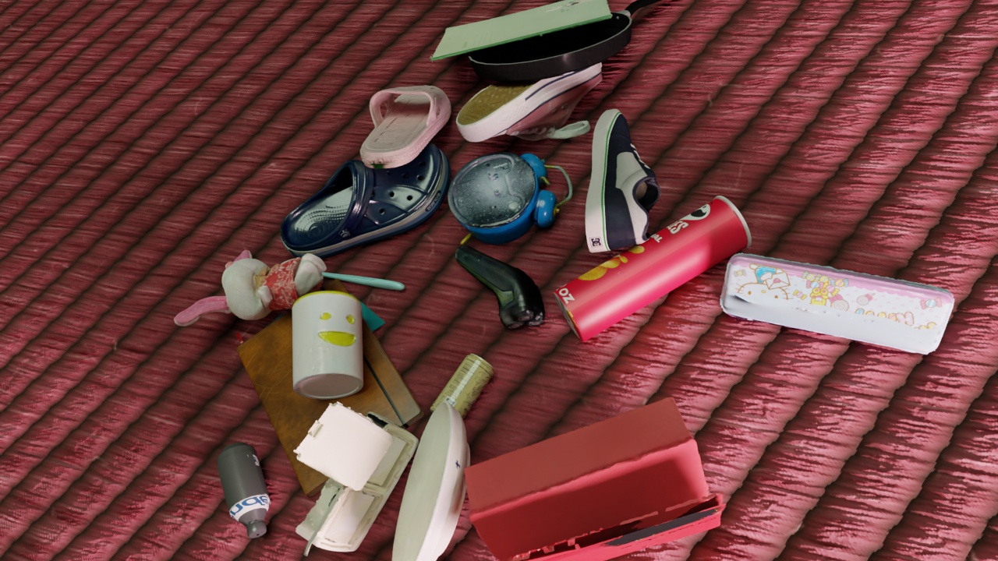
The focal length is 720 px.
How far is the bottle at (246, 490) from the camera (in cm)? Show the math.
Edge pixels: (233, 443), (257, 538)
Actual size parallel to the image plane ~ 11.2 cm
Size in the image = sqrt((257 - 233)**2 + (538 - 443)**2) = 98 px
Distance from the camera = focal length * actual size / size in the image = 720 * 11.2 / 98 = 82.3 cm
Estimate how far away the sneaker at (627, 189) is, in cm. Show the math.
Edge pixels: (618, 109), (603, 252)
Actual size parallel to the image plane ~ 17.3 cm
Size in the image = sqrt((618 - 603)**2 + (252 - 109)**2) = 144 px
Distance from the camera = focal length * actual size / size in the image = 720 * 17.3 / 144 = 86.5 cm
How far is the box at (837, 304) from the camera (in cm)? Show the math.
Edge pixels: (725, 279), (948, 323)
Actual size parallel to the image plane ~ 24.0 cm
Size in the image = sqrt((948 - 725)**2 + (323 - 279)**2) = 227 px
Distance from the camera = focal length * actual size / size in the image = 720 * 24.0 / 227 = 76.1 cm
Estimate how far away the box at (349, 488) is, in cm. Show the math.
Edge pixels: (385, 419), (304, 555)
Actual size parallel to the image plane ~ 15.8 cm
Size in the image = sqrt((385 - 304)**2 + (555 - 419)**2) = 158 px
Distance from the camera = focal length * actual size / size in the image = 720 * 15.8 / 158 = 72.0 cm
